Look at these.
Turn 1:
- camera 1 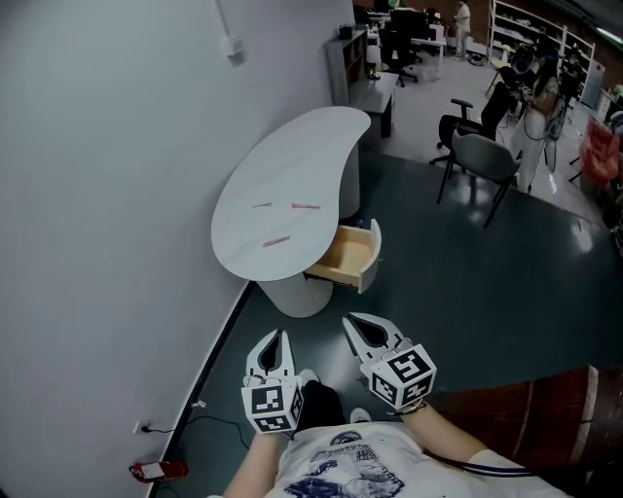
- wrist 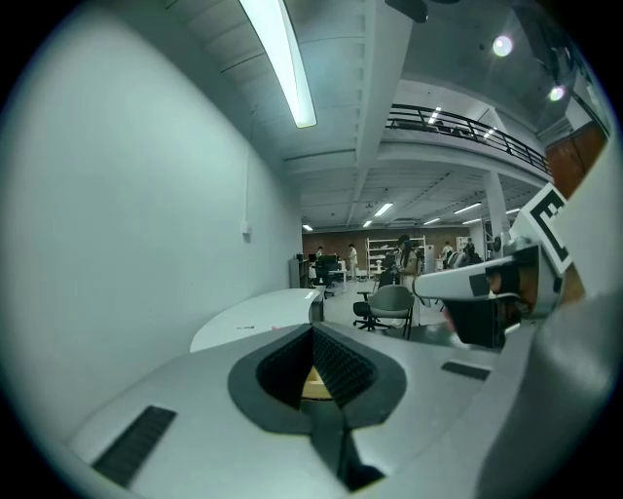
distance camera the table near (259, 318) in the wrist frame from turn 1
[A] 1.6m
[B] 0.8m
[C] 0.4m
[B]
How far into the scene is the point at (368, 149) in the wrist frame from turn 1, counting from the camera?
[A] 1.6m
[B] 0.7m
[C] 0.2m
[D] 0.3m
[A]
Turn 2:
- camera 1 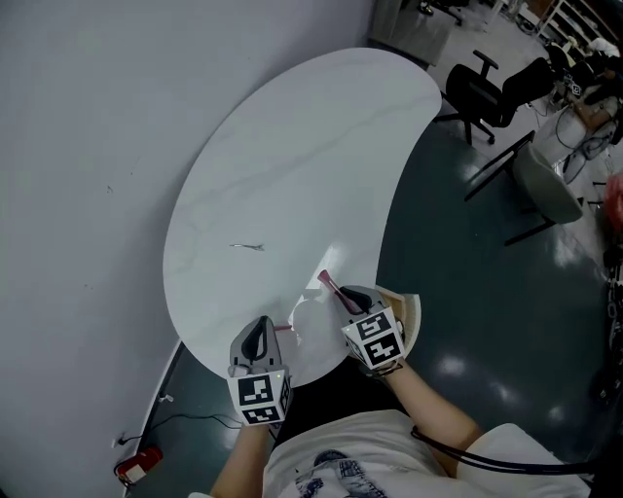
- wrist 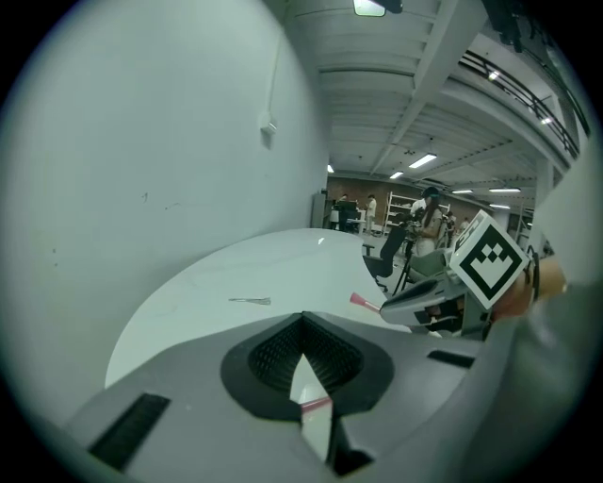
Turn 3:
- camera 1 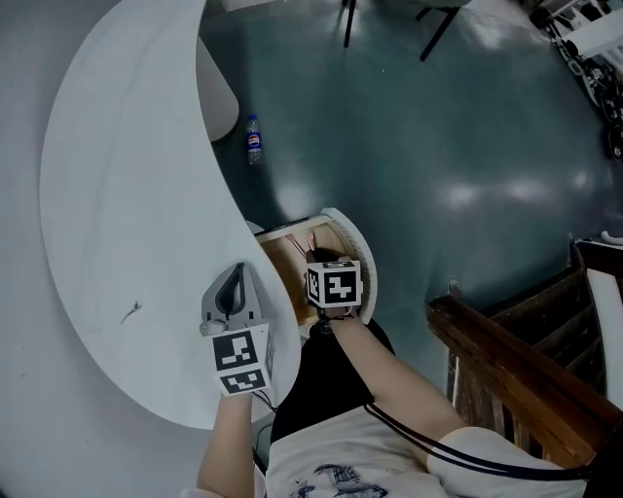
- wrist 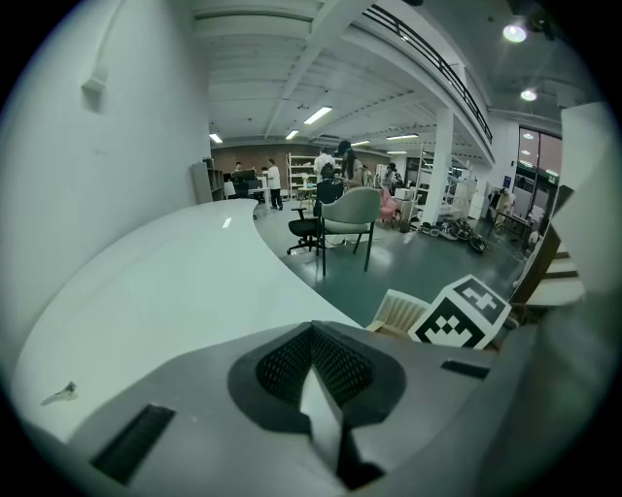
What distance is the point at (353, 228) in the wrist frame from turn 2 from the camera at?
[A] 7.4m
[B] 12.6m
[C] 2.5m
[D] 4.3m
[D]
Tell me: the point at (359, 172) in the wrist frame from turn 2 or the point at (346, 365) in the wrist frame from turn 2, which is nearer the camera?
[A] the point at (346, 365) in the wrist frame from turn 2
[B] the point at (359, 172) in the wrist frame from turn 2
[A]
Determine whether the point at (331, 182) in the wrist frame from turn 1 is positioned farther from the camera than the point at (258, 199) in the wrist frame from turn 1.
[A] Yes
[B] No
[A]
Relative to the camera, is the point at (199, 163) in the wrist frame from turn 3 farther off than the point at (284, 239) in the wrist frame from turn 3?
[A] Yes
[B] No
[B]
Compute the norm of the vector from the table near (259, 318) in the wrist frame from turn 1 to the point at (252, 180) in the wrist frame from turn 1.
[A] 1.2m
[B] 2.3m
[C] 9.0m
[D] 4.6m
[A]
